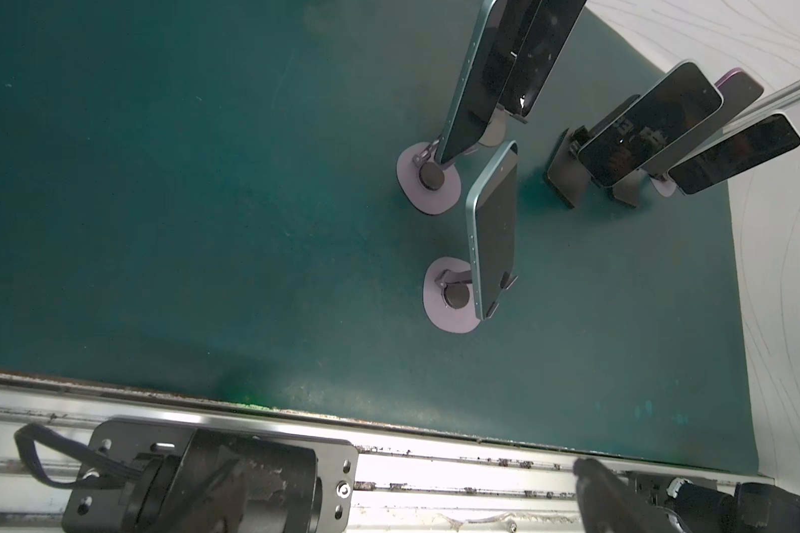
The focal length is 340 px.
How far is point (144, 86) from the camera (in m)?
0.297
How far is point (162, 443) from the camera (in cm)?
25.6
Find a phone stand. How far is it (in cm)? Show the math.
Position in the image: (430, 182)
Opposite edges: (409, 147), (447, 208)
Apparent size = sqrt((447 - 409)**2 + (208 - 147)**2) = 72 px
Real size ~ 8.2 cm
Depth = focal length * real size / apparent size = 340 * 8.2 / 72 = 38.7 cm
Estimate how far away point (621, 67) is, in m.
0.643
